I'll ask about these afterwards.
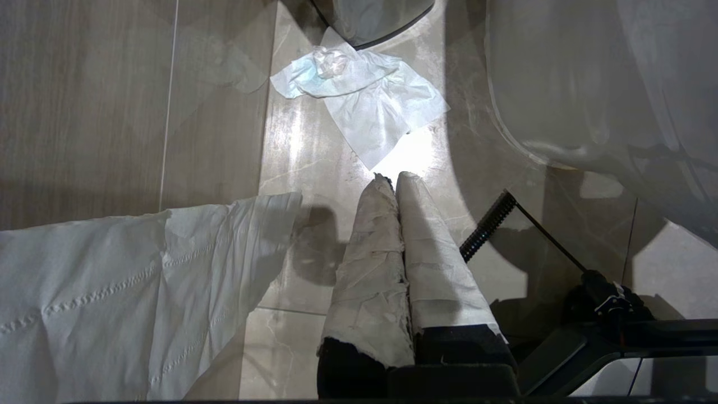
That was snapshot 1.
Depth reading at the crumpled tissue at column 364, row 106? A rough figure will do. 0.58 meters
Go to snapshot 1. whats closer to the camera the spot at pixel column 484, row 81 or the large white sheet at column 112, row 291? the large white sheet at column 112, row 291
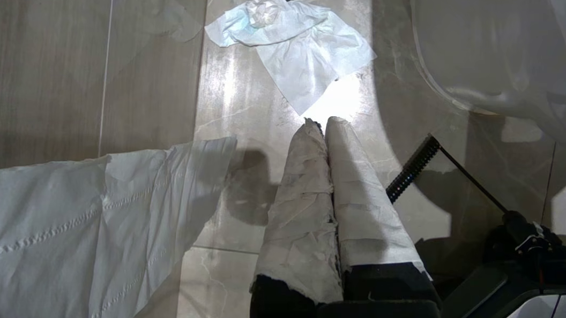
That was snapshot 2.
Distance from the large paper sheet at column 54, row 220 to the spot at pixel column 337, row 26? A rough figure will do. 0.55 meters
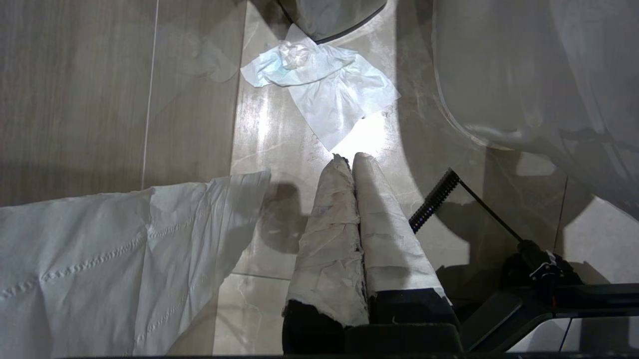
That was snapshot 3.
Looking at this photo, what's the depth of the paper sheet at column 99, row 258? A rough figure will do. 0.12 meters
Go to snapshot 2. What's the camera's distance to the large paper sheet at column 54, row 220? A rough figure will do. 0.12 meters
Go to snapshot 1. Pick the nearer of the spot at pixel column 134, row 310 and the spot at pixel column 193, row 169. the spot at pixel column 134, row 310
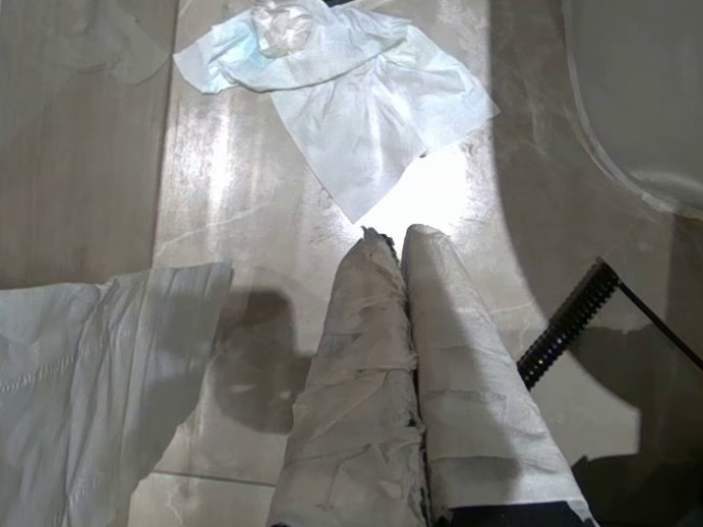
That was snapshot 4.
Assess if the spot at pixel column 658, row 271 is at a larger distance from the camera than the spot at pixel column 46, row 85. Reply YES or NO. YES
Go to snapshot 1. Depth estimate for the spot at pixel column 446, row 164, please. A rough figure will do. 0.60 meters
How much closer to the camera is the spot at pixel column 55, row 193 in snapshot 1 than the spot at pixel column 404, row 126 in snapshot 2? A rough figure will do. 0.38 meters
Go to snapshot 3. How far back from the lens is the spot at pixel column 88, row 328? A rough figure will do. 0.12 meters
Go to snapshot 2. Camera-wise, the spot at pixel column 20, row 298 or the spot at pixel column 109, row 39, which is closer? the spot at pixel column 20, row 298
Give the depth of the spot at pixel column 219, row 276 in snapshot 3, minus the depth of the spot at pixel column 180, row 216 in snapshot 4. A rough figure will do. -0.31 meters
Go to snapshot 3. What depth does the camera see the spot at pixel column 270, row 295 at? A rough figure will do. 0.62 meters
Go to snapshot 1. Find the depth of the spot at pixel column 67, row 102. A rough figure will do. 0.22 meters
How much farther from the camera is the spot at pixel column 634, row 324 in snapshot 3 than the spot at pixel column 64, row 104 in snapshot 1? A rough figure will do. 0.14 meters
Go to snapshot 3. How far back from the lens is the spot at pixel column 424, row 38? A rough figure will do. 0.59 meters
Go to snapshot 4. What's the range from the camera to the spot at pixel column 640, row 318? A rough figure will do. 0.62 meters
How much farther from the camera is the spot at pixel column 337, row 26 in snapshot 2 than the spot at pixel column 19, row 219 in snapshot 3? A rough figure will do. 0.49 meters
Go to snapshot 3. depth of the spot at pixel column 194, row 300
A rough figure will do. 0.23 meters
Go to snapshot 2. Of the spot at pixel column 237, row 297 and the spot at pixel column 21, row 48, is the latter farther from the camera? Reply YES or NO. NO
